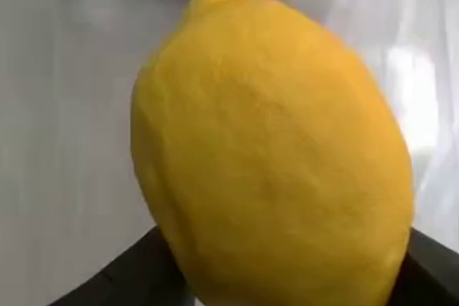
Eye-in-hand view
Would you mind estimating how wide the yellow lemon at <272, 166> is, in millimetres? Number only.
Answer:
56
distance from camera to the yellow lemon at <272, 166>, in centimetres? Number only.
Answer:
7.5
